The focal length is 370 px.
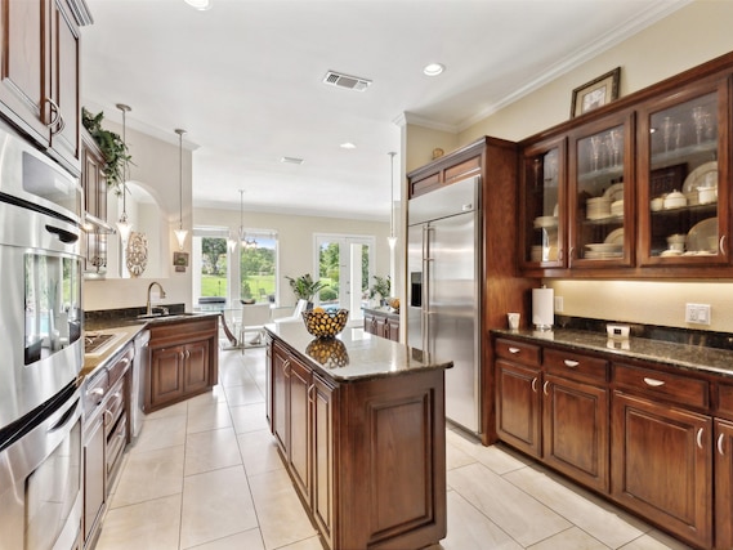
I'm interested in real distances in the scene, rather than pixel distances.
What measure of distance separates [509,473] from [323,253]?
6.91 m

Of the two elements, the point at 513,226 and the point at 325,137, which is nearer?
the point at 513,226

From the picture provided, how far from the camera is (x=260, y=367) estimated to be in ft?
18.5

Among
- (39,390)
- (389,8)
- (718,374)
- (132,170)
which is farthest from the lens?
(132,170)

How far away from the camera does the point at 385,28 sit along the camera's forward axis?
96.7 inches

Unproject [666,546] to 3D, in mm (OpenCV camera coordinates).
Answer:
(1507, 1363, 1798)

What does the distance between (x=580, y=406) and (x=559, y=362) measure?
28cm

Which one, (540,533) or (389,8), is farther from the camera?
(389,8)

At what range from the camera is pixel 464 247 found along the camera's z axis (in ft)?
9.90

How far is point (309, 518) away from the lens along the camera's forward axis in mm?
2100

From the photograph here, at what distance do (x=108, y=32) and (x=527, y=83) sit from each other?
3.18m

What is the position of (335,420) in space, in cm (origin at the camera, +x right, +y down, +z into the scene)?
(-13, 64, 163)

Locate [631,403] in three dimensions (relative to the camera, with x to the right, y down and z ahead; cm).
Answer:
(144, 70, 195)

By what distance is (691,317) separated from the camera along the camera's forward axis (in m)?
2.16

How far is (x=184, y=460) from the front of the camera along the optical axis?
9.29 ft

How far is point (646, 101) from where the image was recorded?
216 cm

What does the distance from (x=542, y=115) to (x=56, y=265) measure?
3416mm

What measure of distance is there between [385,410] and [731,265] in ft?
6.13

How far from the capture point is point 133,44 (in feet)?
8.69

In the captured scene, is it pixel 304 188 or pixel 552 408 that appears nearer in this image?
pixel 552 408

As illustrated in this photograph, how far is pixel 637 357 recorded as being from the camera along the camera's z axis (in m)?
1.91

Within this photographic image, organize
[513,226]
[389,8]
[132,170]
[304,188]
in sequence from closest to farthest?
[389,8] < [513,226] < [132,170] < [304,188]

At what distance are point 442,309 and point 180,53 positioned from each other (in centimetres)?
284
